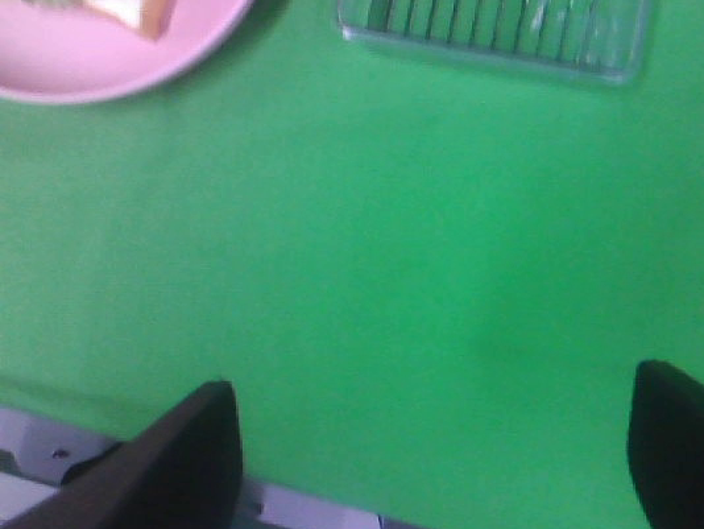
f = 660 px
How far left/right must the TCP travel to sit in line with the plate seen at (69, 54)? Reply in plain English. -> Close to 17 cm to the left.
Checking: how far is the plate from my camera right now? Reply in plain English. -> It's about 33 cm away.
